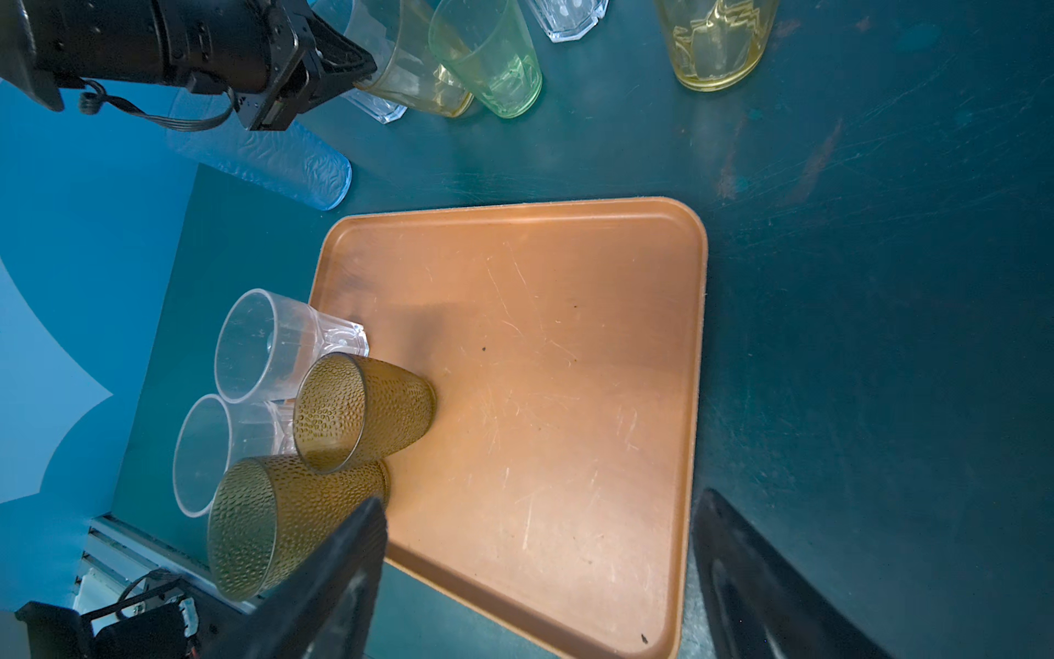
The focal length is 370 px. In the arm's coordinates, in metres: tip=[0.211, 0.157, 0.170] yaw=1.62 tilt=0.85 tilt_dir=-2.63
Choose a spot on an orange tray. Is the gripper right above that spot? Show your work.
Orange tray: at (539, 305)
Where the gripper would land: (639, 454)
Offset right in the image ≈ -0.065 m
Offset up in the image ≈ 0.096 m
Image right, in the arm's axes = (cos(yaw), sin(yaw)) = (cos(1.62), sin(1.62)) = (-0.049, 0.999)
Image up, in the arm's axes = (-sin(yaw), cos(yaw)) = (-0.999, -0.049)
Move = offset right × image right + offset up × image up = -0.065 × (-0.049, 0.999) + 0.096 × (-0.999, -0.049) = (-0.093, -0.070) m
Goal = tip + move = (0.211, 0.157) + (-0.093, -0.070) = (0.118, 0.087) m
Length of the move = √((-0.093)² + (-0.070)²) = 0.116 m
Lined up (within 0.02 m)? 0.116 ≥ 0.02, so no
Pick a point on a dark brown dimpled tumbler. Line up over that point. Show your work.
Dark brown dimpled tumbler: at (371, 417)
Where the gripper would land: (639, 454)
Offset right in the image ≈ -0.149 m
Offset up in the image ≈ 0.020 m
Image right, in the arm's axes = (cos(yaw), sin(yaw)) = (cos(1.62), sin(1.62)) = (-0.049, 0.999)
Image up, in the arm's axes = (-sin(yaw), cos(yaw)) = (-0.999, -0.049)
Move = offset right × image right + offset up × image up = -0.149 × (-0.049, 0.999) + 0.020 × (-0.999, -0.049) = (-0.013, -0.150) m
Goal = tip + move = (0.211, 0.157) + (-0.013, -0.150) = (0.198, 0.007) m
Length of the move = √((-0.013)² + (-0.150)²) = 0.151 m
Already lined up (within 0.02 m)? 0.151 ≥ 0.02, so no
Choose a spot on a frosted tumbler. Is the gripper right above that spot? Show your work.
Frosted tumbler: at (276, 335)
Where the gripper would land: (639, 454)
Offset right in the image ≈ -0.242 m
Offset up in the image ≈ 0.075 m
Image right, in the arm's axes = (cos(yaw), sin(yaw)) = (cos(1.62), sin(1.62)) = (-0.049, 0.999)
Image up, in the arm's axes = (-sin(yaw), cos(yaw)) = (-0.999, -0.049)
Move = offset right × image right + offset up × image up = -0.242 × (-0.049, 0.999) + 0.075 × (-0.999, -0.049) = (-0.063, -0.245) m
Goal = tip + move = (0.211, 0.157) + (-0.063, -0.245) = (0.148, -0.088) m
Length of the move = √((-0.063)² + (-0.245)²) = 0.253 m
Lined up (within 0.02 m)? 0.253 ≥ 0.02, so no
